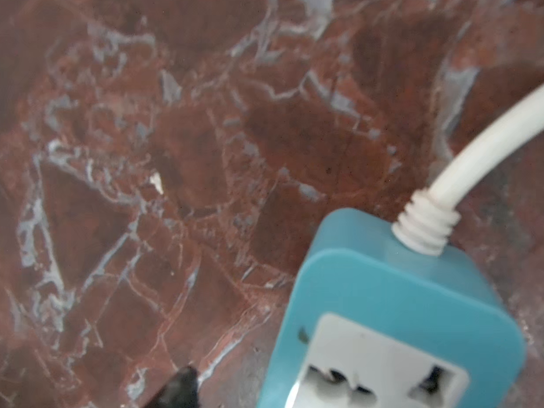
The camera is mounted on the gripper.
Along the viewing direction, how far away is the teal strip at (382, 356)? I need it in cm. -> The camera is 6.2 centimeters from the teal strip at (382, 356).
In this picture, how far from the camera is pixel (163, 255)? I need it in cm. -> Pixel (163, 255) sits about 11.3 centimeters away.
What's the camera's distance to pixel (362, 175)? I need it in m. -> Depth: 0.085 meters.
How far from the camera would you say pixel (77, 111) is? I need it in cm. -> Approximately 11.1 centimeters.
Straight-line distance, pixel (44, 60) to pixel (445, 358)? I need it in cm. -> Close to 14.3 centimeters.
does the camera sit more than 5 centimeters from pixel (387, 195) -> Yes.
